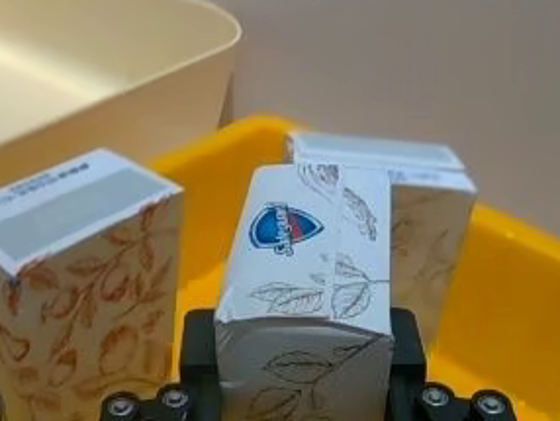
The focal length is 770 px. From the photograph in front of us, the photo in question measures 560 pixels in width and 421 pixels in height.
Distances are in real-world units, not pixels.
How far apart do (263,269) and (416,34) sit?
260mm

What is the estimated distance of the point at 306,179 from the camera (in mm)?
178

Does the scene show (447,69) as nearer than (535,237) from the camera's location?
No

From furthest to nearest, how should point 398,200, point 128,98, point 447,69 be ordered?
1. point 447,69
2. point 128,98
3. point 398,200

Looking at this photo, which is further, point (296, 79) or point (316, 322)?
point (296, 79)

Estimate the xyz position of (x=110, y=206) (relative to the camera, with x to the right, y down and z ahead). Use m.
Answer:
(-0.046, -0.001, 0.205)

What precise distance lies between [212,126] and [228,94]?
1.96 inches

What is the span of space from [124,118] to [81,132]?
0.03 m

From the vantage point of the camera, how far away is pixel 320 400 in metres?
0.16

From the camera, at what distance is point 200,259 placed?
340 mm

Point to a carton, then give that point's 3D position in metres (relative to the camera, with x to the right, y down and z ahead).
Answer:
(300, 306), at (0.004, 0.019, 0.152)

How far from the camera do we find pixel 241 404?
0.16 meters

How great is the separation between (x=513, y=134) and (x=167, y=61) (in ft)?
0.69

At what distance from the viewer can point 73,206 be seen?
0.666 ft

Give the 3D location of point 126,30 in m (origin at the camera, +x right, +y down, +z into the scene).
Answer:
(-0.097, -0.113, 0.477)

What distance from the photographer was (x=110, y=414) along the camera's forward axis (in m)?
0.14

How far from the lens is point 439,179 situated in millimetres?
251

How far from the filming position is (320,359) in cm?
15.2
